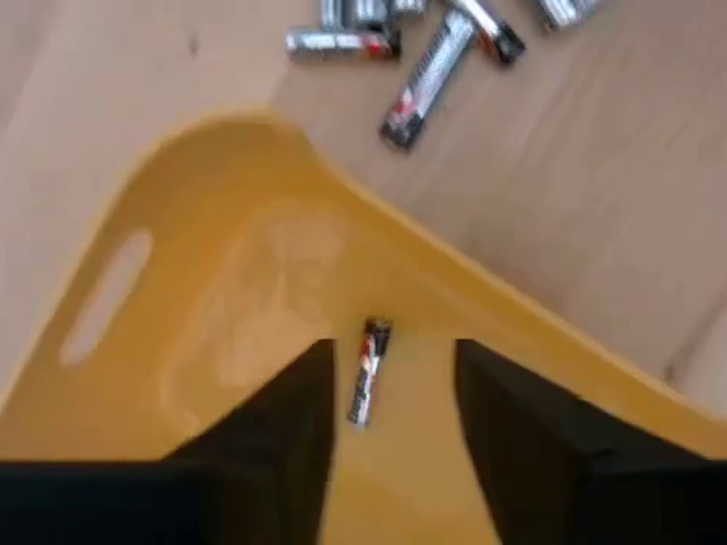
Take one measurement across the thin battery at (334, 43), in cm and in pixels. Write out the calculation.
True size ≈ 4.2 cm
Edge pixels: (286, 43), (400, 45)
Size in the image = √((400 - 286)² + (45 - 43)²) = 114 px
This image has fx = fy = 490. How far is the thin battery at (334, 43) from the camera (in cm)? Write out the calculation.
Distance = focal length × true size / size in the image = 490 × 4.2 / 114 = 18.1 cm
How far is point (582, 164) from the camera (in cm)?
18.6
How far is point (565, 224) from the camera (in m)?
0.189
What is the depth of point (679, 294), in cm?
19.0
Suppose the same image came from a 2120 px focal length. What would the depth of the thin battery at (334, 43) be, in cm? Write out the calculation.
Distance = focal length × true size / size in the image = 2120 × 4.2 / 114 = 78.1 cm
